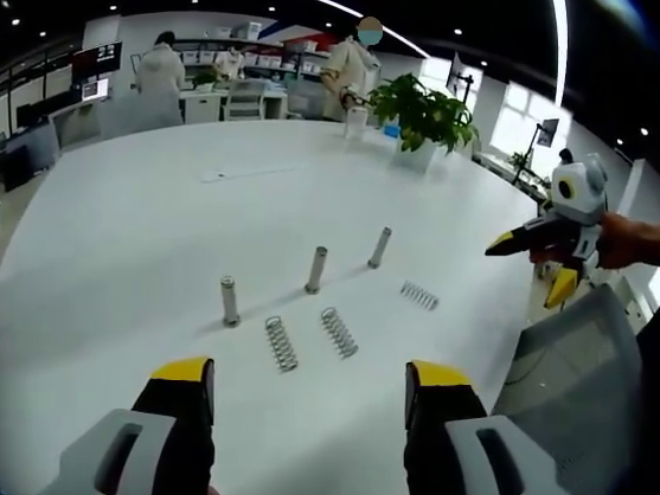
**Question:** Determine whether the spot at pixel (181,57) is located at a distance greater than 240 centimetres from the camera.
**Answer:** yes

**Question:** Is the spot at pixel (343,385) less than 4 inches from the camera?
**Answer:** no

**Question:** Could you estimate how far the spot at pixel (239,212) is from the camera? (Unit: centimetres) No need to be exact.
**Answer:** 37 centimetres.

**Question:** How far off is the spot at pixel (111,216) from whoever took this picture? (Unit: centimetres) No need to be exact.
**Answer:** Depth: 29 centimetres.

